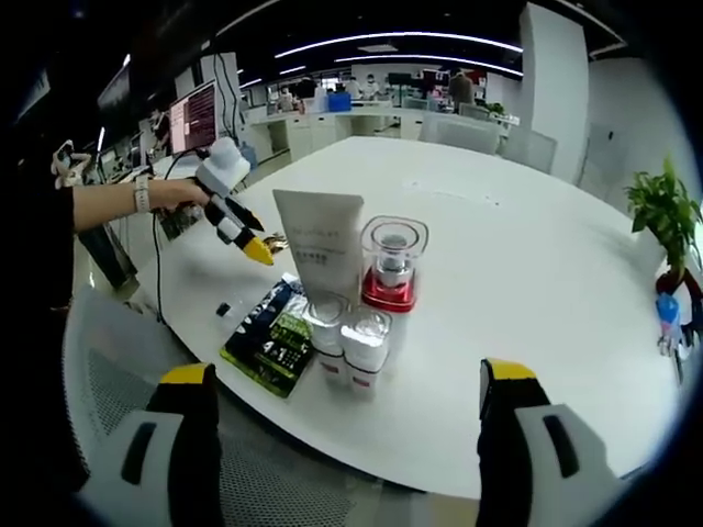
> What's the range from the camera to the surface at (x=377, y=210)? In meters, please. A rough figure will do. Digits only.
0.47
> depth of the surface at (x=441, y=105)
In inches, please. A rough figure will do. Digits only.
114
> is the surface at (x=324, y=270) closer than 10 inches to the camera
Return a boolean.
true
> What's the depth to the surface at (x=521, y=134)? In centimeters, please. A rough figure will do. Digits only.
114
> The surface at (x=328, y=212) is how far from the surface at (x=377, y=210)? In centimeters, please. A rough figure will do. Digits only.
36
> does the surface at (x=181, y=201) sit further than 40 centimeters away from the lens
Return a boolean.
false
